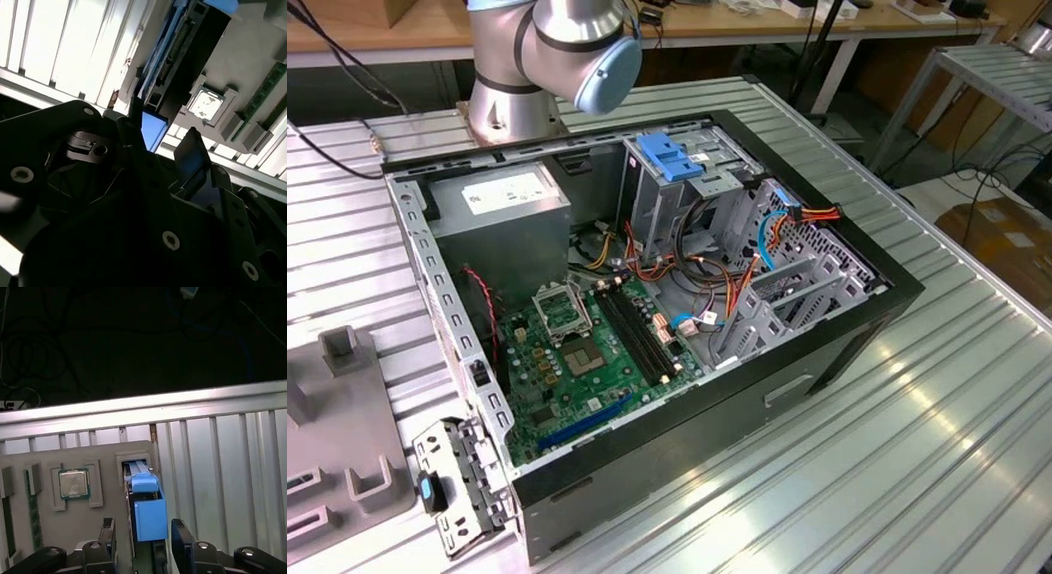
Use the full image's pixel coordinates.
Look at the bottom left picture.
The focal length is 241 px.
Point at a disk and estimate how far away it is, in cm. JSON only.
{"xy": [145, 506], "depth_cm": 15.7}
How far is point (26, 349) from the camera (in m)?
1.13
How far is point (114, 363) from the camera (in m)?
1.13
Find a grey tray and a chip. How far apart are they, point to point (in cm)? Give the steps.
Grey tray: pixel (21, 463), depth ~ 30.4 cm
Chip: pixel (74, 483), depth ~ 29.5 cm
Offset in the image plane ~ 7.4 cm
Depth offset = 30.4 - 29.5 = 0.9 cm
Distance = sqrt(offset in the image plane**2 + depth offset**2) = sqrt(7.4**2 + 0.9**2) = 7.5 cm
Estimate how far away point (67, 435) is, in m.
0.31
